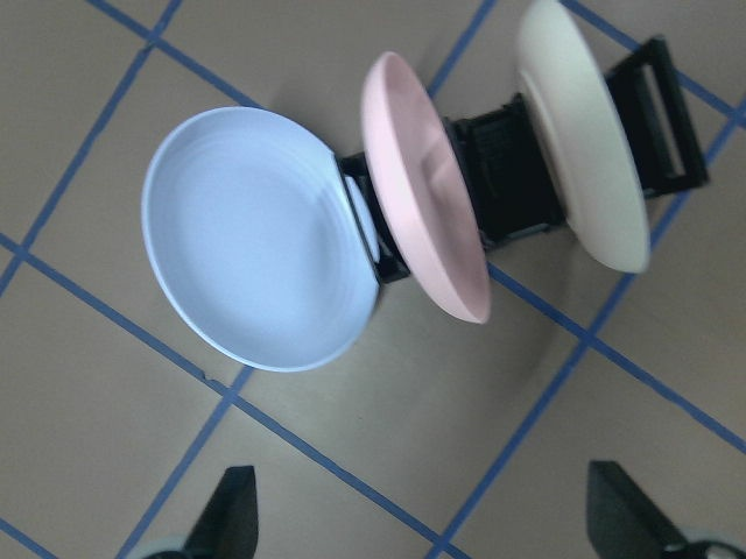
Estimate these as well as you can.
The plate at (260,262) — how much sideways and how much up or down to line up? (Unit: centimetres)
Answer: left 11.2, up 4.0
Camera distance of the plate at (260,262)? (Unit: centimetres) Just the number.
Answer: 45.5
